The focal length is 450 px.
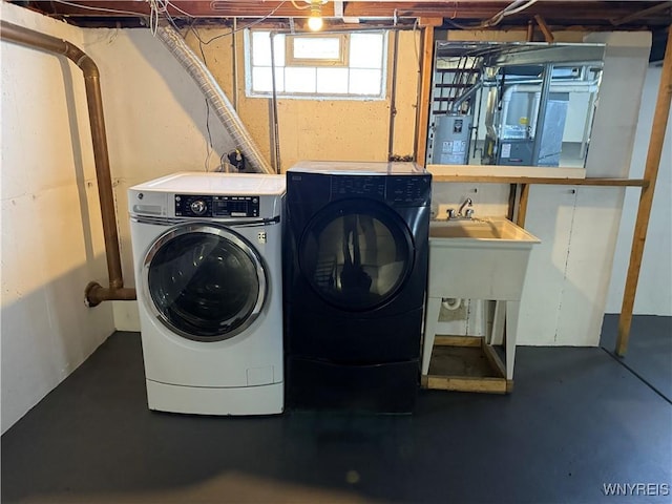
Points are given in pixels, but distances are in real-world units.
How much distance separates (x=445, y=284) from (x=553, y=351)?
1.11 m

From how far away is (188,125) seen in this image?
2664mm

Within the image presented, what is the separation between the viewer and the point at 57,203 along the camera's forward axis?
7.49 ft

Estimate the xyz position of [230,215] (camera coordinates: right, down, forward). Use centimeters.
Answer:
(-44, -15, 186)

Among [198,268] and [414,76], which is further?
[414,76]

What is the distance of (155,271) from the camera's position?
196 cm

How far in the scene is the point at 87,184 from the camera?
2557 mm

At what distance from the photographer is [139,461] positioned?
6.10 ft

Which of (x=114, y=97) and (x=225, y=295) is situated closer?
(x=225, y=295)

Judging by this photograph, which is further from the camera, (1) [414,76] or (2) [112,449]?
(1) [414,76]

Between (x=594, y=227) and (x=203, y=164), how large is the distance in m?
2.43

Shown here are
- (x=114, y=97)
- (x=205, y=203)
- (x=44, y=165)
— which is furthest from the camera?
(x=114, y=97)

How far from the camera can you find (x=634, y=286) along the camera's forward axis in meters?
2.69

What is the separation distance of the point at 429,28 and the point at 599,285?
6.12 ft

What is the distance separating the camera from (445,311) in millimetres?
2887

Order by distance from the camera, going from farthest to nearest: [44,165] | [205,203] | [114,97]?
[114,97] > [44,165] > [205,203]

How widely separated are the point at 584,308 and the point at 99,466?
2795mm

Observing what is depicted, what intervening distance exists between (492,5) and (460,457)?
218cm

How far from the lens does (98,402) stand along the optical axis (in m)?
2.22

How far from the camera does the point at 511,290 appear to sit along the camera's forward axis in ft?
7.46

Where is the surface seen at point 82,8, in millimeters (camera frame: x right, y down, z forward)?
(-1297, -1243, 2281)

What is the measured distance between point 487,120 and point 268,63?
4.28 feet

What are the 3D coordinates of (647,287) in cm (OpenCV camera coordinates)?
(232, 26, 332)
